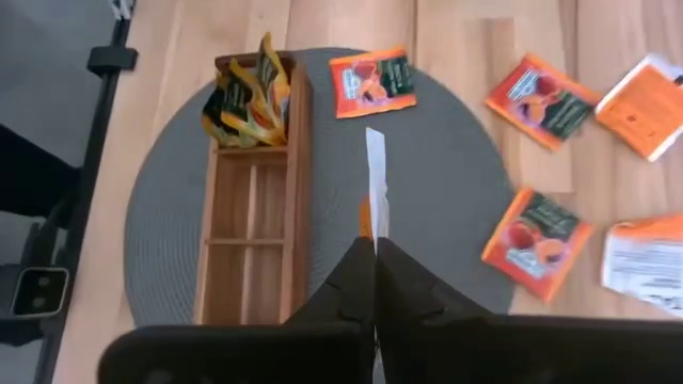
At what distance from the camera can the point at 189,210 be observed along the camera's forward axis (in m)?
0.342

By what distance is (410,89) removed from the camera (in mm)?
330

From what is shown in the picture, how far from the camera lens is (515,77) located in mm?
319

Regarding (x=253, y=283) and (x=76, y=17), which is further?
(x=76, y=17)

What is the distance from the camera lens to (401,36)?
0.350 meters

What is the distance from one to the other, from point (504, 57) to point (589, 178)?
0.136 metres

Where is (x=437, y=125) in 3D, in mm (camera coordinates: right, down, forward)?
(93, -65, 323)

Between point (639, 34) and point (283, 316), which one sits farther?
point (639, 34)

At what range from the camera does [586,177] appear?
29.5 centimetres

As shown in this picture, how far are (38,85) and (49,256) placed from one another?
22.4cm

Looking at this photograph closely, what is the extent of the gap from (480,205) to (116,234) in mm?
356

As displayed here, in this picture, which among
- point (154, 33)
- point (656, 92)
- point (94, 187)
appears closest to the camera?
point (656, 92)

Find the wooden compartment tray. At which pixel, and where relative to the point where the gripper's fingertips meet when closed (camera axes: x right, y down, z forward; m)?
[253,225], offset (-0.089, 0.010, 0.211)

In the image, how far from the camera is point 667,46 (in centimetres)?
30.9

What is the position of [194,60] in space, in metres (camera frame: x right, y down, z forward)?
(-0.159, -0.150, 0.382)

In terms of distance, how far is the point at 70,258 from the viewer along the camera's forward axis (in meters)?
0.349

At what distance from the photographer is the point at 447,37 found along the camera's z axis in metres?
0.342

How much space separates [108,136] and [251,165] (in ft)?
0.605
